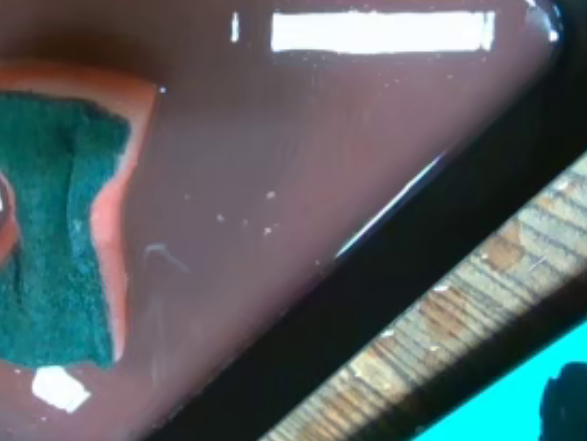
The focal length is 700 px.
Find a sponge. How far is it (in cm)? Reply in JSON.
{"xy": [63, 115], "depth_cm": 19.3}
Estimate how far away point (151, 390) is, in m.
0.259
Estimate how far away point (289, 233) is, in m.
0.241
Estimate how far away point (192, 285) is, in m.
0.245
